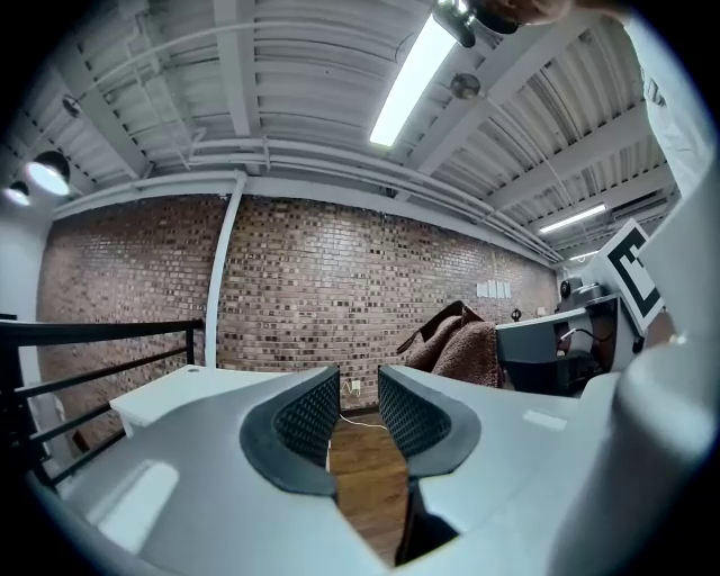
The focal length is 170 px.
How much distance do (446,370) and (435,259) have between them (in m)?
2.28

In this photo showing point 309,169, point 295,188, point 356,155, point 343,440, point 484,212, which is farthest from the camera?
point 484,212

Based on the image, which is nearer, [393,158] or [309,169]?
[309,169]

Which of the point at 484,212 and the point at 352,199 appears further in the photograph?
the point at 484,212

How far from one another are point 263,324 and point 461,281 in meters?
2.54

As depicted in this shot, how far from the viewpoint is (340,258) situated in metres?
1.77

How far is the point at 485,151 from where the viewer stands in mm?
1445

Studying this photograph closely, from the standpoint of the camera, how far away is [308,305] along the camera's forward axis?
63.21 inches

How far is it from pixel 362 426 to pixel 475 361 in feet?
6.02

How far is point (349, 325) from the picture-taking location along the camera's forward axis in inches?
66.51

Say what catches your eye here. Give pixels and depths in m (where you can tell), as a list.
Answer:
- cloth (456, 343): 0.130 m
- table (169, 388)

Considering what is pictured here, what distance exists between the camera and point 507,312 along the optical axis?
254.4cm

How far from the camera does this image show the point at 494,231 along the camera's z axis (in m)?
2.76

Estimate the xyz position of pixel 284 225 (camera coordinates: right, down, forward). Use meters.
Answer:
(-0.779, -0.614, 1.649)

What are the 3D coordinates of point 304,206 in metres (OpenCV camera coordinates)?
(-0.600, -0.862, 1.744)

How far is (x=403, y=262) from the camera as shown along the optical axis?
1989 mm

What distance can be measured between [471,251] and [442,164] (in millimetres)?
1406

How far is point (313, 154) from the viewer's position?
5.268 feet
